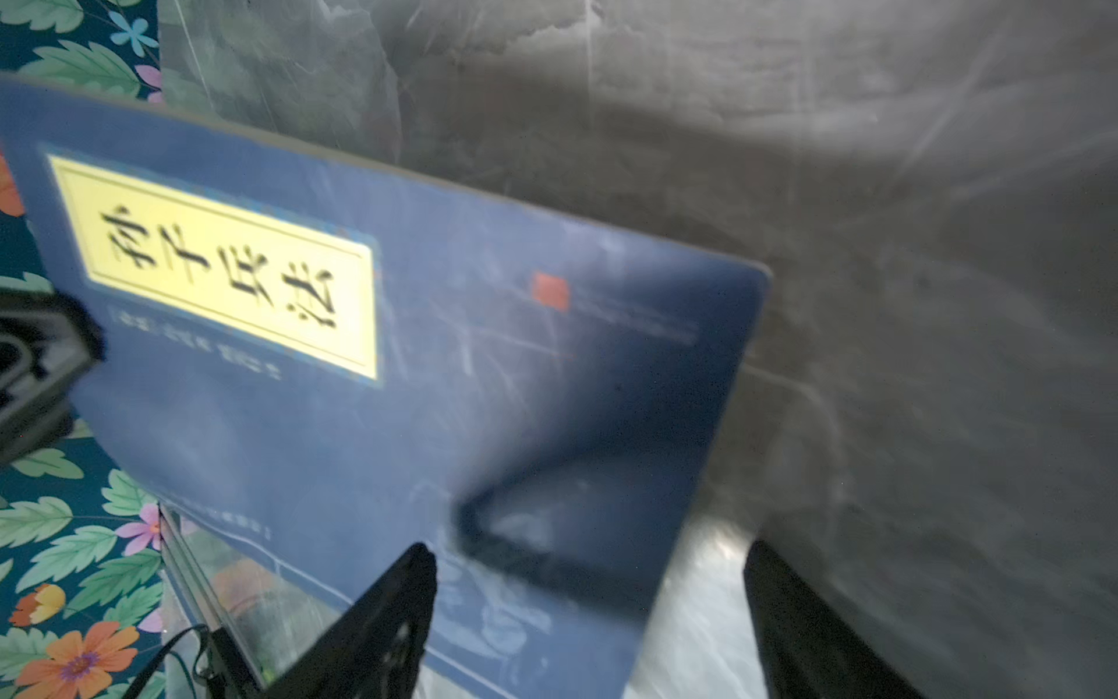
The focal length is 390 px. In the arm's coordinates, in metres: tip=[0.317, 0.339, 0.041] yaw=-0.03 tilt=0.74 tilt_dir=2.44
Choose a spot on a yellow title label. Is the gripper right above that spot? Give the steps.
Yellow title label: at (234, 265)
Going straight down, the gripper lands at: (579, 561)
Error right in the image: about -0.072 m
Error up in the image: about 0.067 m
Image right, in the arm's axes = (cos(yaw), sin(yaw)) = (cos(-0.03), sin(-0.03)) = (1.000, -0.030)
Image up, in the arm's axes = (-sin(yaw), cos(yaw)) = (0.030, 1.000)
Move = error right * image right + error up * image up = -0.072 * (1.000, -0.030) + 0.067 * (0.030, 1.000) = (-0.070, 0.069) m
Goal = tip + move = (0.317, 0.339) + (-0.070, 0.069) = (0.247, 0.408) m
Distance to move = sqrt((-0.070)^2 + 0.069^2) = 0.098 m
Lined up (within 0.02 m)? 0.098 >= 0.02, so no
